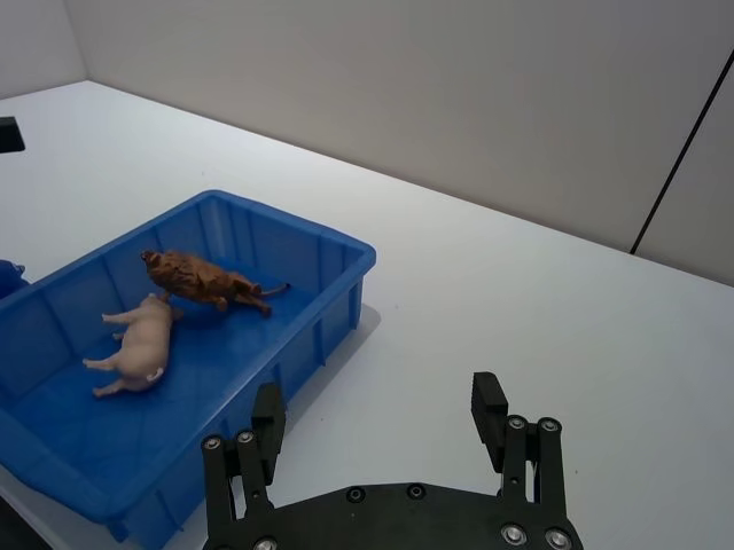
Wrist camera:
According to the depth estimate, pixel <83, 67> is 82.8 centimeters from the camera.
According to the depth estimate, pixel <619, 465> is 29.5 centimeters from the camera.
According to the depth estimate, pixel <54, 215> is 49.0 centimeters from the camera.
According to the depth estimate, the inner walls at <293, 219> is 37.9 centimeters from the camera.
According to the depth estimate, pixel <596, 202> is 48.8 centimeters from the camera.
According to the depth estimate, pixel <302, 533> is 10.5 centimeters from the camera.
